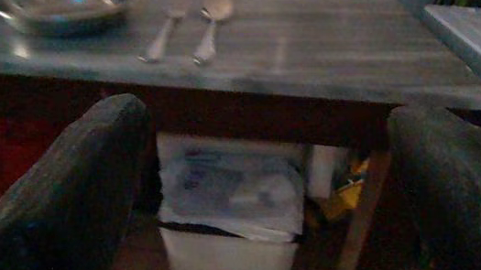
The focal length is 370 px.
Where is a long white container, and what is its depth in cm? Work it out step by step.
Location: (203, 259)
Endpoints: (167, 254), (290, 268)
Apparent size = √((290 − 167)² + (268 − 254)²) = 124 px
Real size ≈ 29.7 cm
Depth = focal length × real size ÷ apparent size = 370 × 29.7 ÷ 124 = 88.6 cm
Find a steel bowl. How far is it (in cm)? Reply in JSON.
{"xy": [51, 7], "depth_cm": 47.3}
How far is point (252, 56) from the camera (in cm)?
38.8
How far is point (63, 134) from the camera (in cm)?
7.6
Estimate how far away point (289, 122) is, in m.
0.382
